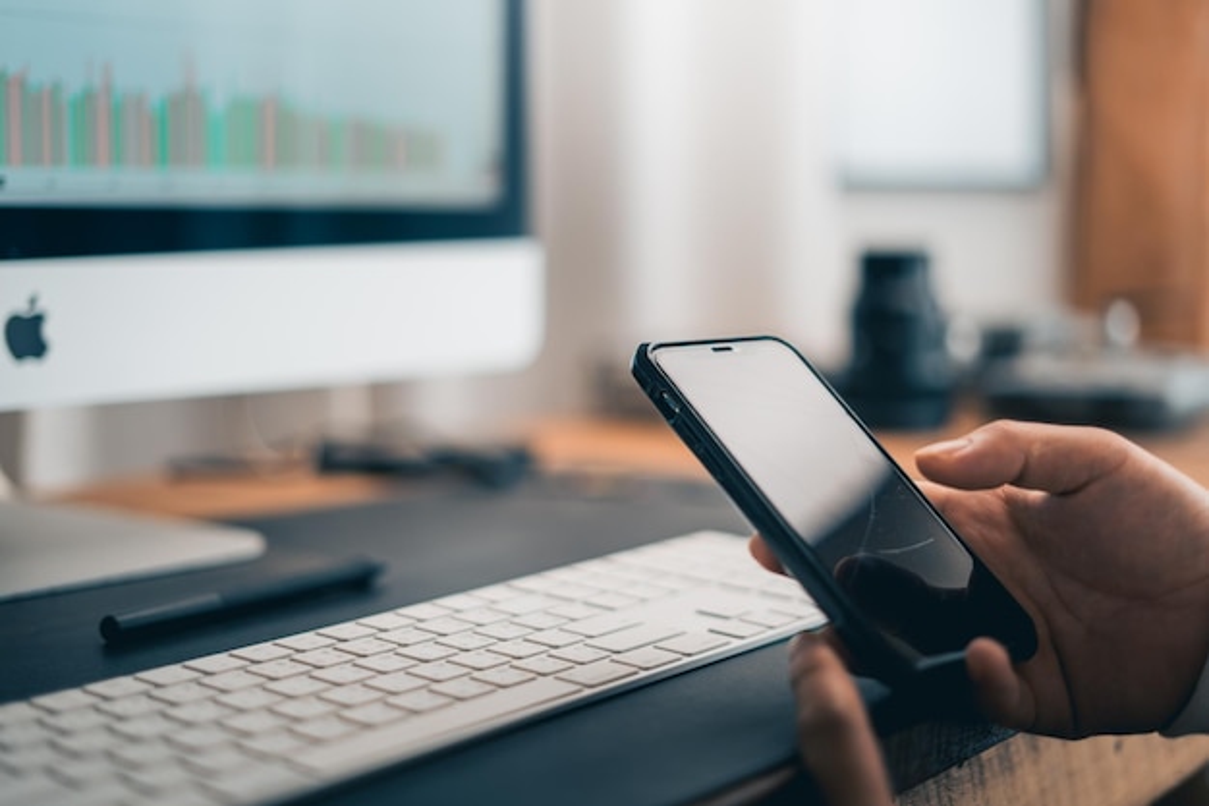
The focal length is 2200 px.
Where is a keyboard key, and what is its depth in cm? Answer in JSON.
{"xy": [425, 727], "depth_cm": 62.6}
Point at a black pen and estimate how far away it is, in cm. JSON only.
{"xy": [236, 600], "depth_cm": 77.2}
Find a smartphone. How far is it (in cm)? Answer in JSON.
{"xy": [833, 507], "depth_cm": 70.0}
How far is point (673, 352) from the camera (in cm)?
72.6
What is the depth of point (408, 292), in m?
1.02
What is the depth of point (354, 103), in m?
0.99
